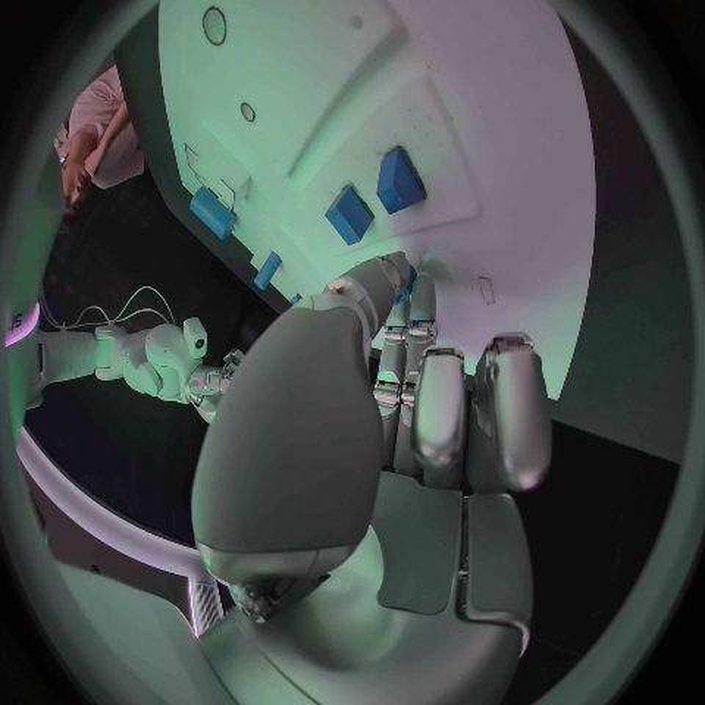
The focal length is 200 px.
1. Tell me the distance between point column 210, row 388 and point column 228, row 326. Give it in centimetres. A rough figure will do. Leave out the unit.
53
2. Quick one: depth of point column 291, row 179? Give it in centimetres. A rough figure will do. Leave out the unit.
12
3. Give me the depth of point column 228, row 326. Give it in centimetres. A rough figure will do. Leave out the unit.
69
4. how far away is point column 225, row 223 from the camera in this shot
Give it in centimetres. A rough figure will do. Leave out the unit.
20
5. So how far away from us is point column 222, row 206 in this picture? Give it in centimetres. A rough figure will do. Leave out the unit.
19
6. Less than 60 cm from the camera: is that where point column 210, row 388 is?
yes
